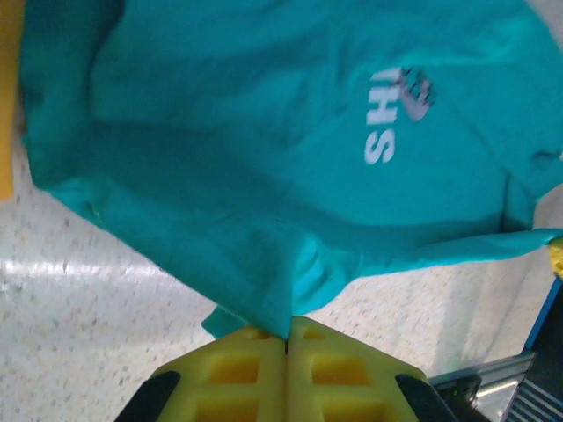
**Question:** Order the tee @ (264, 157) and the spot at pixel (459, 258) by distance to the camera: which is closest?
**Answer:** The tee @ (264, 157).

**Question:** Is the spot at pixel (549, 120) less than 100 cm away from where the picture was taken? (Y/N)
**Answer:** Y

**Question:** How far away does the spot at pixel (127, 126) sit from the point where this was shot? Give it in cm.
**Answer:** Roughly 18.2 cm.

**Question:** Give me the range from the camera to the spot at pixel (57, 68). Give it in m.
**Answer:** Roughly 0.160 m.

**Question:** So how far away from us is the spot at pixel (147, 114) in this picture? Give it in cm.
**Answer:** That's 18.5 cm.

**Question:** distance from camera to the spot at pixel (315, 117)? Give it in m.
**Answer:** It's about 0.236 m away.

